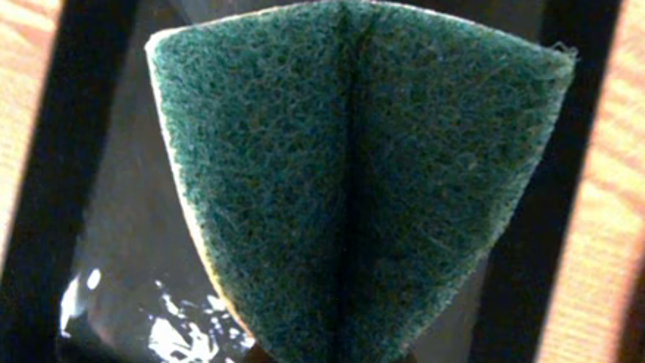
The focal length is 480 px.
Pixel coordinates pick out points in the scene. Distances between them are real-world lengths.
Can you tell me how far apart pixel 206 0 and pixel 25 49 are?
0.252 feet

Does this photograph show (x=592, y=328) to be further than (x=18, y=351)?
Yes

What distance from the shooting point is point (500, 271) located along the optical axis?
20.1cm

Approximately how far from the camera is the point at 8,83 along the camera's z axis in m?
0.194

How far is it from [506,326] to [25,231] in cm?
18.1

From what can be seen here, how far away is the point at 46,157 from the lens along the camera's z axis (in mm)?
163

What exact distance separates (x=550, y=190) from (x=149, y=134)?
16.1 centimetres

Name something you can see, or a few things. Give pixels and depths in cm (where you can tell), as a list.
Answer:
- green scouring sponge [353, 171]
- small tray [30, 259]: 17.0 cm

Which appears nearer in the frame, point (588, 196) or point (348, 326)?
point (348, 326)

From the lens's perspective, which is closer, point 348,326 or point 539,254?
point 348,326

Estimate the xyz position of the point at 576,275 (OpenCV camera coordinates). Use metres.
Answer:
(0.115, 0.042, 0.215)

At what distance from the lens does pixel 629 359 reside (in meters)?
0.219

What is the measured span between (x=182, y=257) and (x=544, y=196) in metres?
0.147

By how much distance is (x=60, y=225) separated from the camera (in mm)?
182

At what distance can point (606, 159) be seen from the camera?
212 millimetres

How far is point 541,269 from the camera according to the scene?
0.177 meters

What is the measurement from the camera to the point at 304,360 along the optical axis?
0.239 feet

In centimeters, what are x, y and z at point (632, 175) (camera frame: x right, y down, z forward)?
(14.0, -0.3, 21.3)
